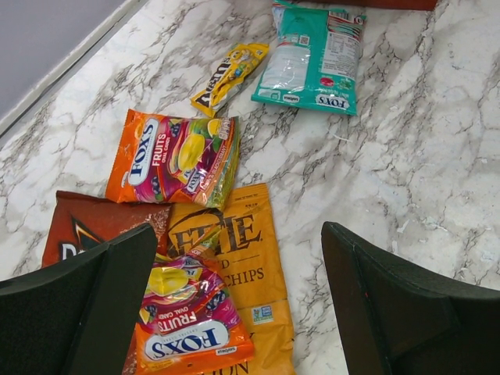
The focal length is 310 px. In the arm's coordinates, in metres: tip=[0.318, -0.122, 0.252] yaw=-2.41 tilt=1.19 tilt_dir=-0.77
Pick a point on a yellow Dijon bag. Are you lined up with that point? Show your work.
Yellow Dijon bag: at (247, 251)
Going straight down, the gripper lands at: (276, 263)
Offset right in the picture ≈ -0.036 m
Offset up in the picture ≈ 0.016 m
Picture right, in the arm's axes = (cos(yaw), sin(yaw)) = (cos(-2.41), sin(-2.41)) = (-0.744, -0.668)
Picture up, in the arm's axes = (-sin(yaw), cos(yaw)) = (0.668, -0.744)
Move = offset right × picture right + offset up × picture up = -0.036 × (-0.744, -0.668) + 0.016 × (0.668, -0.744) = (0.037, 0.012) m
New position = tip + move = (0.318, -0.122) + (0.037, 0.012) = (0.355, -0.110) m
Distance to move = √(0.037² + 0.012²) = 0.039 m
Lined up (within 0.02 m)? 0.039 ≥ 0.02, so no
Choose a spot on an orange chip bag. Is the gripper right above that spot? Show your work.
Orange chip bag: at (173, 159)
Going straight down, the gripper lands at: (276, 263)
Offset right in the picture ≈ -0.124 m
Offset up in the picture ≈ 0.128 m
Picture right, in the arm's axes = (cos(yaw), sin(yaw)) = (cos(-2.41), sin(-2.41)) = (-0.744, -0.668)
Picture up, in the arm's axes = (-sin(yaw), cos(yaw)) = (0.668, -0.744)
Move = offset right × picture right + offset up × picture up = -0.124 × (-0.744, -0.668) + 0.128 × (0.668, -0.744) = (0.178, -0.012) m
New position = tip + move = (0.318, -0.122) + (0.178, -0.012) = (0.496, -0.134) m
Distance to move = √(0.178² + (-0.012)²) = 0.178 m
Lined up (within 0.02 m)? 0.178 ≥ 0.02, so no
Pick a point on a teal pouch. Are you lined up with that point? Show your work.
Teal pouch: at (311, 69)
Going straight down, the gripper lands at: (276, 263)
Offset right in the picture ≈ 0.055 m
Offset up in the picture ≈ 0.242 m
Picture right, in the arm's axes = (cos(yaw), sin(yaw)) = (cos(-2.41), sin(-2.41)) = (-0.744, -0.668)
Picture up, in the arm's axes = (-sin(yaw), cos(yaw)) = (0.668, -0.744)
Move = offset right × picture right + offset up × picture up = 0.055 × (-0.744, -0.668) + 0.242 × (0.668, -0.744) = (0.121, -0.217) m
New position = tip + move = (0.318, -0.122) + (0.121, -0.217) = (0.439, -0.339) m
Distance to move = √(0.121² + (-0.217)²) = 0.248 m
Lined up (within 0.02 m)? 0.248 ≥ 0.02, so no
